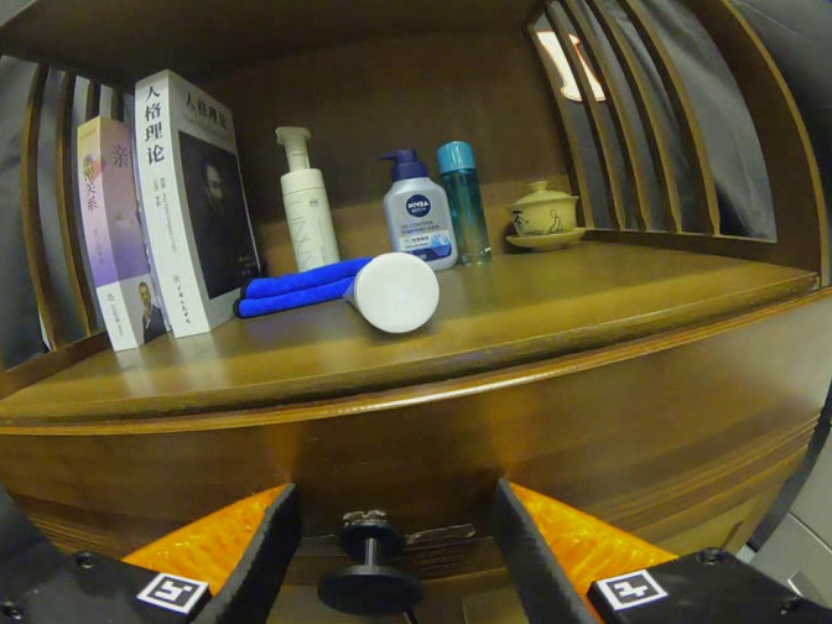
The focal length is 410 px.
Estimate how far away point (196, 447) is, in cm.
13.4
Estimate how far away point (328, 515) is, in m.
0.14
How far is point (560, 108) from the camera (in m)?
0.38
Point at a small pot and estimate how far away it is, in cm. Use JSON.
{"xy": [544, 212], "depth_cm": 36.5}
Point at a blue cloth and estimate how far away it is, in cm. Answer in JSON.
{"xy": [328, 292], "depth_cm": 32.2}
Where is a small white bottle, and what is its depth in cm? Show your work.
Position in the image: (417, 212)
Edge pixels: (385, 216), (448, 204)
Span in the image = √((448 - 385)² + (216 - 204)²) = 64 px
Actual span ≈ 6.0 cm
Depth = focal length × actual span / span in the image = 410 × 6.0 / 64 = 38.4 cm
